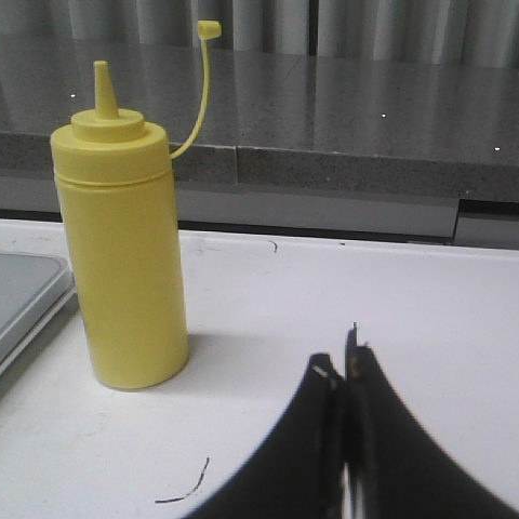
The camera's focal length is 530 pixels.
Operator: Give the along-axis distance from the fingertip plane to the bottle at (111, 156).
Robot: roughly 0.18 m
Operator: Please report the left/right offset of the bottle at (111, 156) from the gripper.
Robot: 0.12 m left
